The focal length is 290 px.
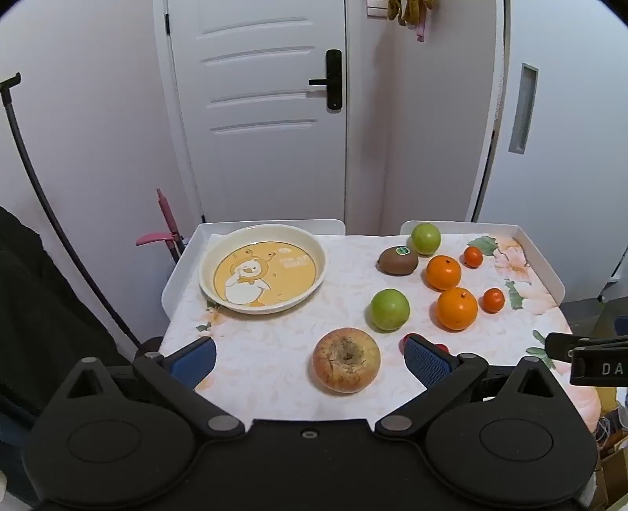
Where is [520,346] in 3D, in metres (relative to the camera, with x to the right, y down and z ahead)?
(0.305, 0.108, 0.337)

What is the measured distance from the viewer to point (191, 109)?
1.122 meters

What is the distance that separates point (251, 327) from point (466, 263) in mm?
377

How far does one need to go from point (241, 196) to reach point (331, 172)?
18.55 inches

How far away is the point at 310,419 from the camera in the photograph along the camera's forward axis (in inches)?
11.52

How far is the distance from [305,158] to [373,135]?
13.21 inches

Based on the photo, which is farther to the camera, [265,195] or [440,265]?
[265,195]

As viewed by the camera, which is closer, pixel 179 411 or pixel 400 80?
pixel 179 411

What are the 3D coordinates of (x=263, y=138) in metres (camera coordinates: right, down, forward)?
(-0.217, -0.611, 1.235)

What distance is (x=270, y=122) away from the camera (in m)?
1.185

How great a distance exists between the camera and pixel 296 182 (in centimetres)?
138.9

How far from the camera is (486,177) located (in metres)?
0.527

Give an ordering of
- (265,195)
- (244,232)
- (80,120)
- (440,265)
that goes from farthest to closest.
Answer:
(265,195), (80,120), (244,232), (440,265)

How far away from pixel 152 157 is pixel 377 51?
1.053 meters

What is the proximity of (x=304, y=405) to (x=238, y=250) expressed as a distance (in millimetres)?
298

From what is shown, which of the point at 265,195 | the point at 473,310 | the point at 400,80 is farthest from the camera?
the point at 265,195

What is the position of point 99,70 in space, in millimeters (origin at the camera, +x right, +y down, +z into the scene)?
(-690, -660, 594)

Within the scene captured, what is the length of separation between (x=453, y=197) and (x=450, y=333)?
416 millimetres

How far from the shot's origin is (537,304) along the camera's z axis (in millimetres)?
389

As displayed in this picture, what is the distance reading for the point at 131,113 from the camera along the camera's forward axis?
841mm

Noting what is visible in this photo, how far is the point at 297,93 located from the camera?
1095 millimetres

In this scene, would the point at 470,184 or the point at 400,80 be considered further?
the point at 400,80

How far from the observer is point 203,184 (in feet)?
4.545
